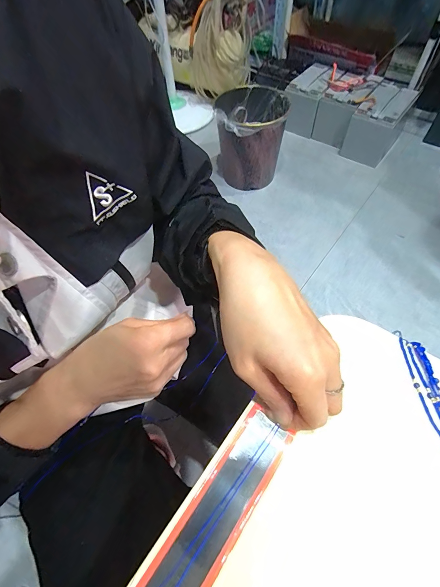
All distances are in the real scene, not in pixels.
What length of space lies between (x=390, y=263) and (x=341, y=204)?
26.2 cm

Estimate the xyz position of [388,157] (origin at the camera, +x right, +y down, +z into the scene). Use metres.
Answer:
(0.622, -0.503, 1.105)

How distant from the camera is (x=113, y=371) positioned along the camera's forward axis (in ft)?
0.80

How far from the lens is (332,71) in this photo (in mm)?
1196

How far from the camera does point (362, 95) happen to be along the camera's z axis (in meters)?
1.08

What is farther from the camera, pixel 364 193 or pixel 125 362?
pixel 364 193

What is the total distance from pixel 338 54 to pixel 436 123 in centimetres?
47.1

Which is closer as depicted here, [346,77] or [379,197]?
[379,197]

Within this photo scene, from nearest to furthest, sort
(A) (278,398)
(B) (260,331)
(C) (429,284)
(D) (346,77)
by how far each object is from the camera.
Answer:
1. (B) (260,331)
2. (A) (278,398)
3. (C) (429,284)
4. (D) (346,77)

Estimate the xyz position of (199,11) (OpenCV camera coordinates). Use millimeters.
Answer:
(-79, -1116, 1183)

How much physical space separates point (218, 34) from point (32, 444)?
1492mm

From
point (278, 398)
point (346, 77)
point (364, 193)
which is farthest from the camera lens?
point (346, 77)

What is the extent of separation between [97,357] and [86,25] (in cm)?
22.3

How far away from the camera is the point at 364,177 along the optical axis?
1.13 meters

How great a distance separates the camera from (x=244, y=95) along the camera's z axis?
1.01 m

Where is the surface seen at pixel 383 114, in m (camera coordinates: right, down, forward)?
(0.550, -0.602, 1.007)

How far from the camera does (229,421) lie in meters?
0.49

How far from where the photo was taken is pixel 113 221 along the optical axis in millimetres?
244

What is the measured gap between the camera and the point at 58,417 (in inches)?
10.05

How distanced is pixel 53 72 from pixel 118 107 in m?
0.04

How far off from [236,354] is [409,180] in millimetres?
1205

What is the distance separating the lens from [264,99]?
3.240ft

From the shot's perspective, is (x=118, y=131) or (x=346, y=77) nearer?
(x=118, y=131)
